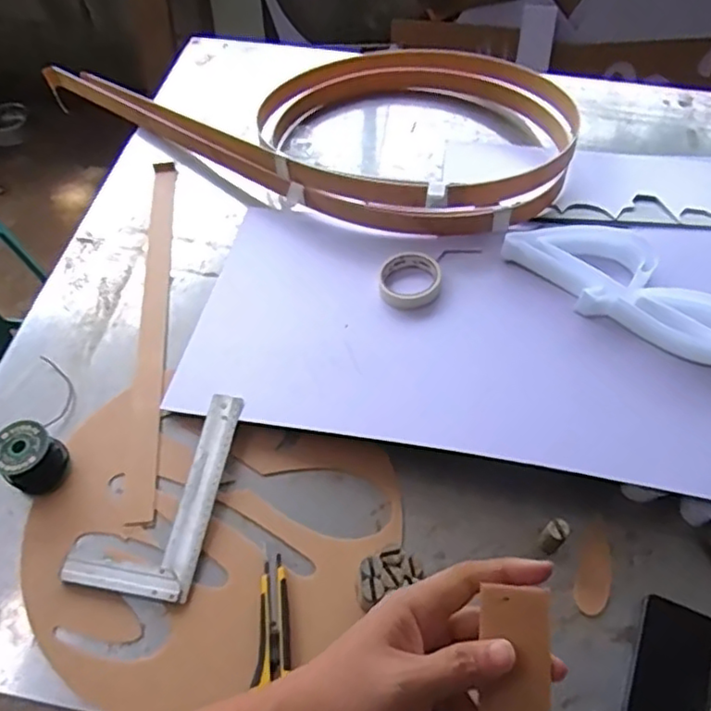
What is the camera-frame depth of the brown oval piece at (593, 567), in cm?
75.3
